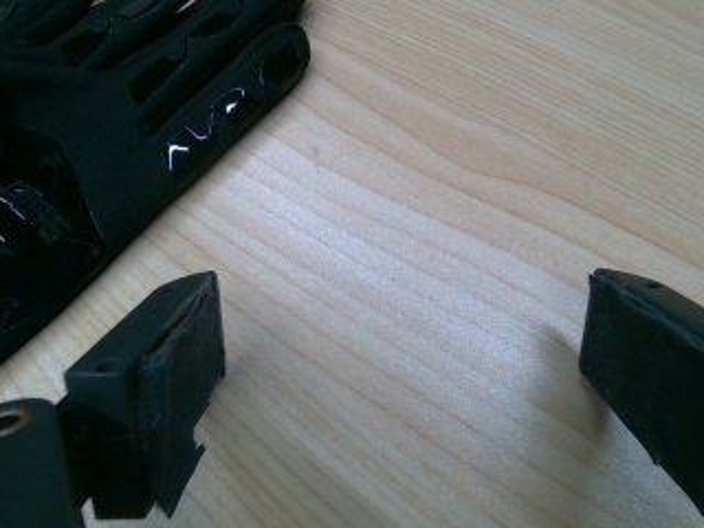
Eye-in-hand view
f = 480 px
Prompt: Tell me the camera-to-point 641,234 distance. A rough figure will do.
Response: 5 in

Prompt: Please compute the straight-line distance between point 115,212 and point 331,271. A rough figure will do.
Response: 2 in

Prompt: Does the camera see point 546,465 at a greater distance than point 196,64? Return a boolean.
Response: false

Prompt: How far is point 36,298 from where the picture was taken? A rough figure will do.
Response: 4 in

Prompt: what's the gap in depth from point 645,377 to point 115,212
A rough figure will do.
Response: 2 in

